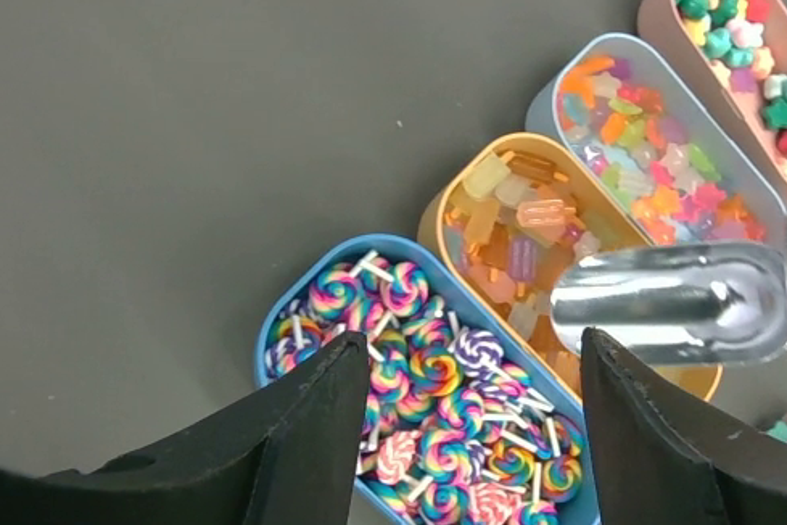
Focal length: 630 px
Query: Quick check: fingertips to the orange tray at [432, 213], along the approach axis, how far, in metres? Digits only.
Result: 0.149
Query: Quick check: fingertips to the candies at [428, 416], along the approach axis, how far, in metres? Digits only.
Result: 0.066
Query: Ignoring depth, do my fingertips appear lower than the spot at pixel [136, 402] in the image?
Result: no
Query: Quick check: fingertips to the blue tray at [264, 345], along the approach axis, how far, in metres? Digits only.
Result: 0.068
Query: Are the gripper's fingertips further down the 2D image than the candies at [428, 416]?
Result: no
